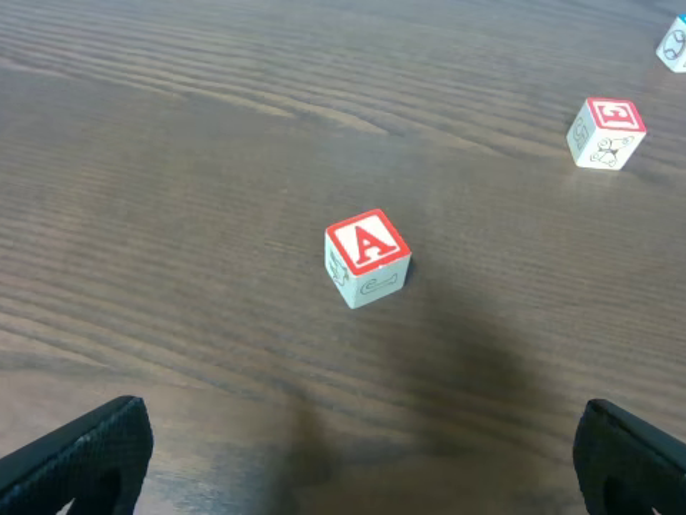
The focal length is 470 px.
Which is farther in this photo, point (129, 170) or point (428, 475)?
point (129, 170)

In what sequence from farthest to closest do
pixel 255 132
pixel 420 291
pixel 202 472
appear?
pixel 255 132 → pixel 420 291 → pixel 202 472

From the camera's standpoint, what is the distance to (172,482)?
18.0 centimetres

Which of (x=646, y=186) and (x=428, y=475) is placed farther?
(x=646, y=186)

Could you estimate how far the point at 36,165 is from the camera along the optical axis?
27.0cm

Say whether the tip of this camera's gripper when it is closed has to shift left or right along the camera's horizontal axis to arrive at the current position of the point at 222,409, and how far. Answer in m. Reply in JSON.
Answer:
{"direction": "left", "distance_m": 0.053}

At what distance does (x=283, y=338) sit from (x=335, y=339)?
0.93 inches

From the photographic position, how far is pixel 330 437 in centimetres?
19.1

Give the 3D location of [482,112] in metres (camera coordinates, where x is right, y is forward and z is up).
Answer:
(0.095, 0.313, 0.099)

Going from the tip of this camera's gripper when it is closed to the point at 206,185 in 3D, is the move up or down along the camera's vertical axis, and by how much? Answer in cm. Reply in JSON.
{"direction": "up", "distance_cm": 7.5}

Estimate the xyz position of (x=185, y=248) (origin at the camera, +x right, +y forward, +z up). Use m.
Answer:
(-0.081, 0.242, 0.005)

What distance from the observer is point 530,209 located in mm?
265

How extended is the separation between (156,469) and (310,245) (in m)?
0.123

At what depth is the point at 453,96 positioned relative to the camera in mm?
321

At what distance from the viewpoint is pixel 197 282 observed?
230 mm

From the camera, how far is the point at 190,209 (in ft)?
0.839

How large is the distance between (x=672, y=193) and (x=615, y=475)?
0.262 meters

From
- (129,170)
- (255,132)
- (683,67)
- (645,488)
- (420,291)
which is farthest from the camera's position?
(683,67)

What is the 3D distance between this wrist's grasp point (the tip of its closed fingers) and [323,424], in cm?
10.5

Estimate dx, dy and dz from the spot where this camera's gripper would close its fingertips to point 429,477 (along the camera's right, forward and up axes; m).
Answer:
(0.032, 0.088, -0.054)

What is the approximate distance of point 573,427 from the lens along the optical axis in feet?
0.641

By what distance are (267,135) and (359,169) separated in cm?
6.3

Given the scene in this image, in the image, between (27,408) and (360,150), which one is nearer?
(27,408)

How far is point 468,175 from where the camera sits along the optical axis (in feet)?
0.914

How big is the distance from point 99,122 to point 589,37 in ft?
1.238

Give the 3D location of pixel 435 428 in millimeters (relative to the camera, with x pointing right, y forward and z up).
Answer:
(39, 194, -72)

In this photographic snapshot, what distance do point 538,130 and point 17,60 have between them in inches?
14.12
